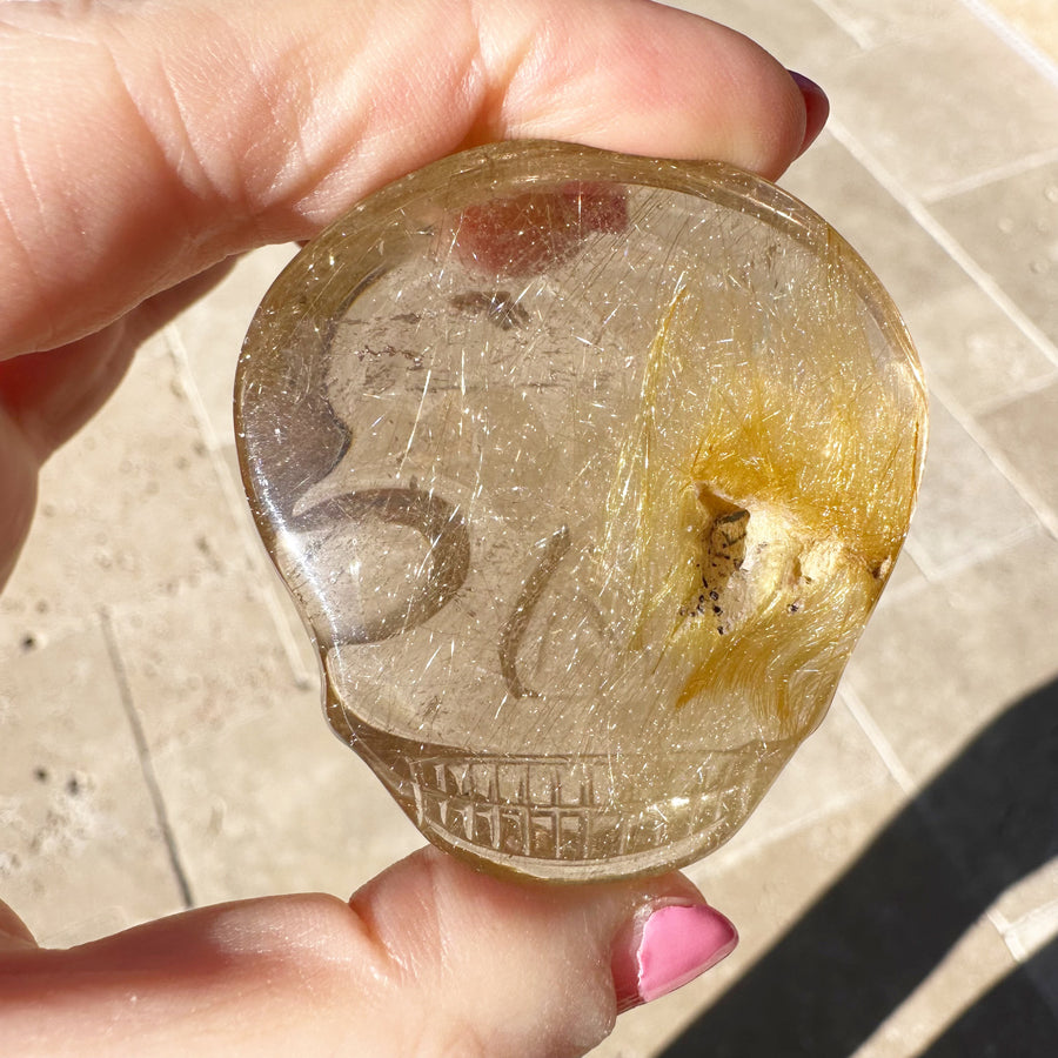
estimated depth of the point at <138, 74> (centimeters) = 12
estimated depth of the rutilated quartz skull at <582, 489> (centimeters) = 12
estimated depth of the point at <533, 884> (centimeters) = 12
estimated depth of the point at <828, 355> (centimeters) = 12
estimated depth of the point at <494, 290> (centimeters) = 12
